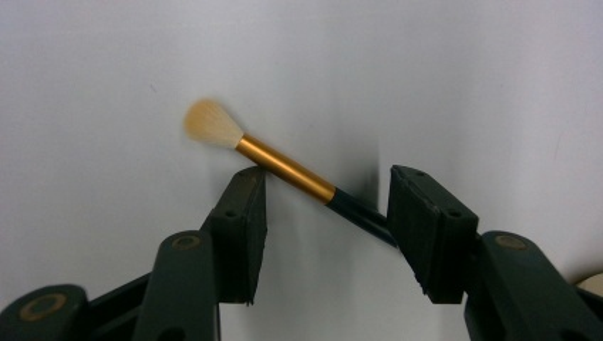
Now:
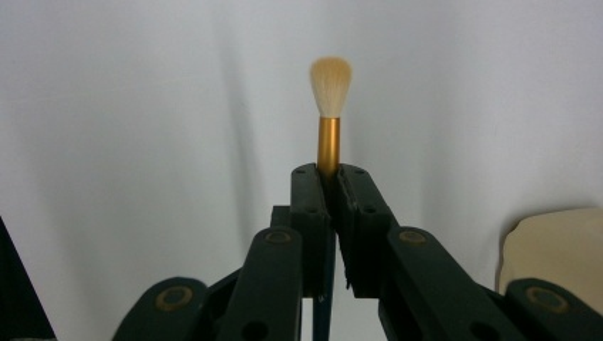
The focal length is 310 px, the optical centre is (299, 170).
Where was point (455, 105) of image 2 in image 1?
[501, 105]
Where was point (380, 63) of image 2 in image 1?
[388, 30]
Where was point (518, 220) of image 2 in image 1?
[576, 276]
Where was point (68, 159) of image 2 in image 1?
out of view
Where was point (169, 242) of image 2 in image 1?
hidden
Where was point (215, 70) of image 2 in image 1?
[101, 26]
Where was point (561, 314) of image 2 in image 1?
on the gripper
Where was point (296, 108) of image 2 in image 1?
[248, 100]
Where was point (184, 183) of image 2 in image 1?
[53, 222]
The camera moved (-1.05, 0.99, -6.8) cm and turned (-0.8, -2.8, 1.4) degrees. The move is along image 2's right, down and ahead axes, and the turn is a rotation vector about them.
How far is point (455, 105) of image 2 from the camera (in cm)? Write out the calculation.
Match in image 1: (501, 105)
Lens distortion: small
Corrected for the turn = (501, 105) rotated by (0.8, 2.8, -1.4) degrees = (522, 93)
Disparity in x = 522 − 455 = 67 px
Pixels from centre = 522 − 299 = 223 px
Depth = (focal length × move right − pixels from centre × move ahead) ÷ disparity = (310 × (-1.05) − 223 × (-6.8)) ÷ 67 = (-325.5 − (-1516.4)) ÷ 67 = 1190.9 ÷ 67 = 17.8 cm
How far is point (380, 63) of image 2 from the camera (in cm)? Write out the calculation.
Match in image 1: (388, 30)
Lens distortion: small
Corrected for the turn = (388, 30) rotated by (0.8, 2.8, -1.4) degrees = (402, 20)
Disparity in y = 20 − 63 = -43 px
Pixels from centre = 20 − 170 = -150 px
Depth = (focal length × move down − pixels from centre × move ahead) ÷ disparity = (310 × 0.99 − (-150) × (-6.8)) ÷ (-43) = (306.9 − 1020) ÷ (-43) = -713.1 ÷ (-43) = 16.6 cm
